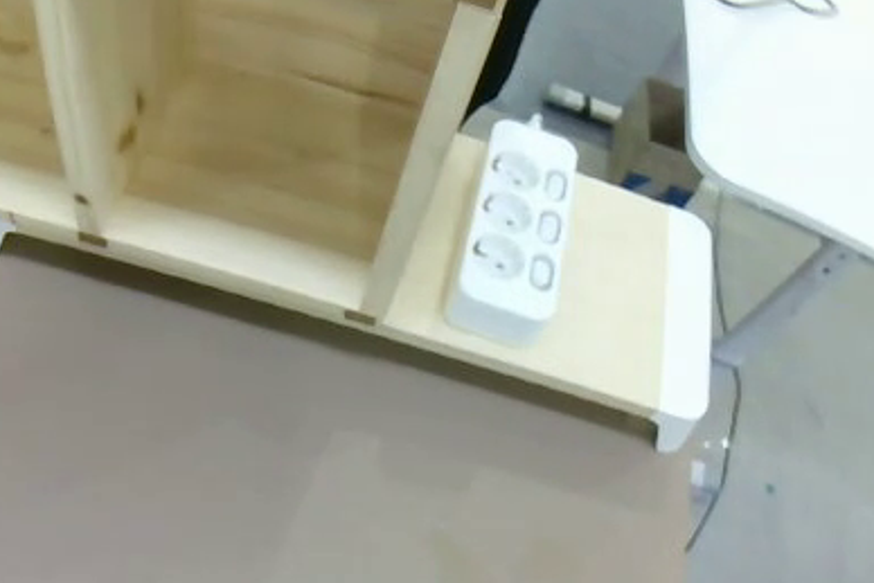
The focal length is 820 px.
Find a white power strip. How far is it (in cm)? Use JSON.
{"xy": [507, 271], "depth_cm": 53.5}
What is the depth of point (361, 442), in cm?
56.8
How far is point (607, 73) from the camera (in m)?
2.108
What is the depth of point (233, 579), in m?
0.514
